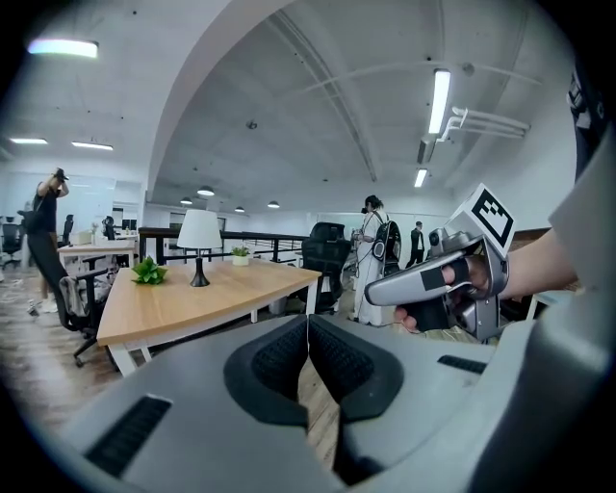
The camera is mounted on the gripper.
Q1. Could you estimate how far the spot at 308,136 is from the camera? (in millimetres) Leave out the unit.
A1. 3408

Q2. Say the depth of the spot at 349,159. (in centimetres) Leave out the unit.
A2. 436.2

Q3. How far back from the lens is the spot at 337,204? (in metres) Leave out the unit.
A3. 6.419

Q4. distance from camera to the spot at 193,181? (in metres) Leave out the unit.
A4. 5.601

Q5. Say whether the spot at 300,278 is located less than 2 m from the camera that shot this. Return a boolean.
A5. true

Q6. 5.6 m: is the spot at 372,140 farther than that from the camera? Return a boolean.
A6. false

